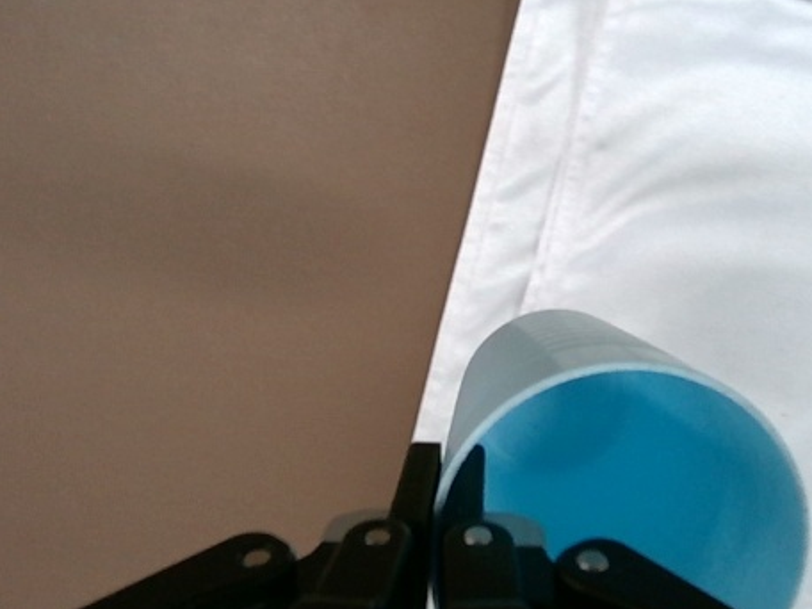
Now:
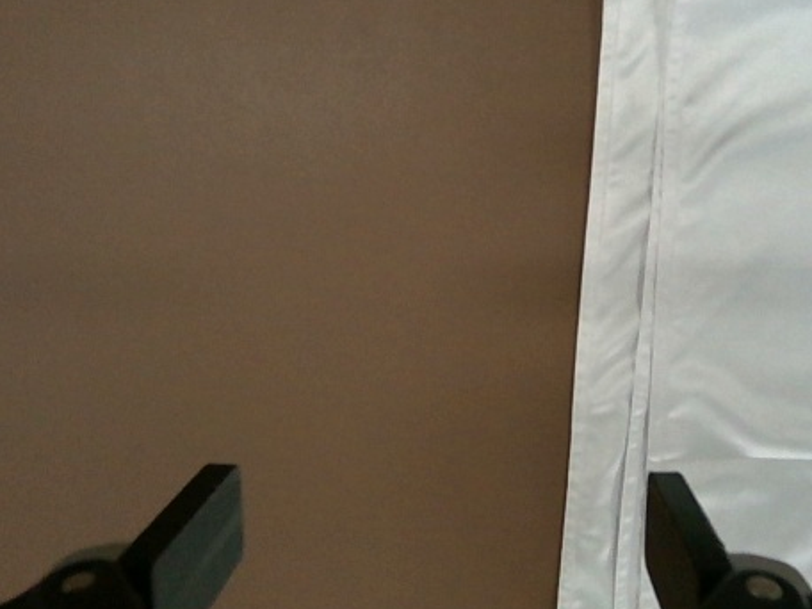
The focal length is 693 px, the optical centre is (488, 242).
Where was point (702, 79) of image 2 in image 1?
[620, 123]
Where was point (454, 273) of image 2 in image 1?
[290, 295]
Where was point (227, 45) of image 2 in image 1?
out of view
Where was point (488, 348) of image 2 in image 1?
[317, 389]
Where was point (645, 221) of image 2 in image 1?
[524, 277]
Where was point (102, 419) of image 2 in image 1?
out of view
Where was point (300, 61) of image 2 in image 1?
[140, 5]
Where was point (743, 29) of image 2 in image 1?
[678, 74]
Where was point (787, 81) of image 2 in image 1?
[719, 145]
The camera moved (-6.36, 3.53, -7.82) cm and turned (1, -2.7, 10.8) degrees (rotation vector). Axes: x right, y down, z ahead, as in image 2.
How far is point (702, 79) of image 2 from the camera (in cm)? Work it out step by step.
Same point in image 1: (620, 123)
Lens distortion: small
Without the rotation = (620, 123) rotated by (-1, 2.7, -10.8) degrees = (630, 108)
Disparity in x = 630 - 702 = -72 px
Pixels from centre = 630 - 488 = 142 px
Depth = (focal length * move right - pixels from centre * move ahead) / disparity = (693 * (-6.36) - 142 * (-7.82)) / (-72) = (-4407.48 - (-1110.44)) / (-72) = -3297.04 / (-72) = 45.8 cm
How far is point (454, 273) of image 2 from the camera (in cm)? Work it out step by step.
Same point in image 1: (290, 295)
Lens distortion: small
Without the rotation = (290, 295) rotated by (-1, 2.7, -10.8) degrees = (339, 339)
Disparity in x = 339 - 454 = -115 px
Pixels from centre = 339 - 488 = -149 px
Depth = (focal length * move right - pixels from centre * move ahead) / disparity = (693 * (-6.36) - (-149) * (-7.82)) / (-115) = (-4407.48 - 1165.18) / (-115) = -5572.66 / (-115) = 48.5 cm
